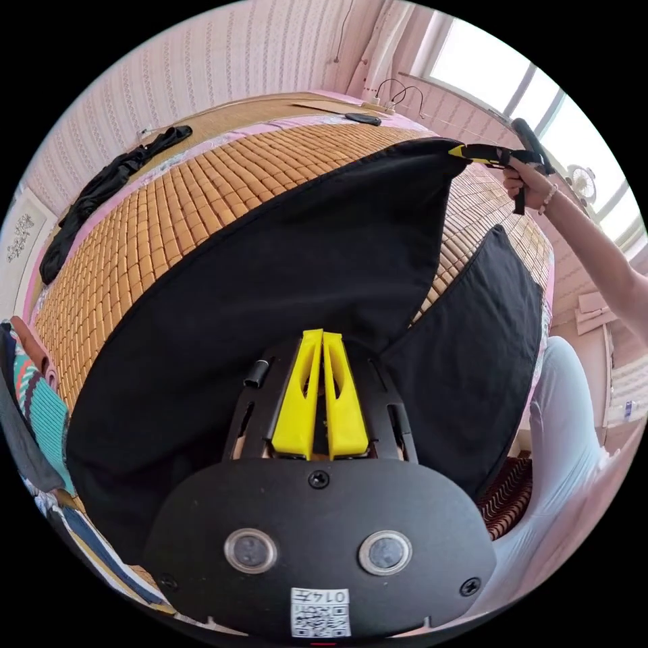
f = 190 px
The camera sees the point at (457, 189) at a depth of 0.388 m.
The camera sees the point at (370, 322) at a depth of 0.217 m.
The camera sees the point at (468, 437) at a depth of 0.192 m.
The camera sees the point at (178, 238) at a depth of 0.230 m.
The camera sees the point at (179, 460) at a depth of 0.144 m.
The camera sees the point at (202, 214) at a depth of 0.248 m.
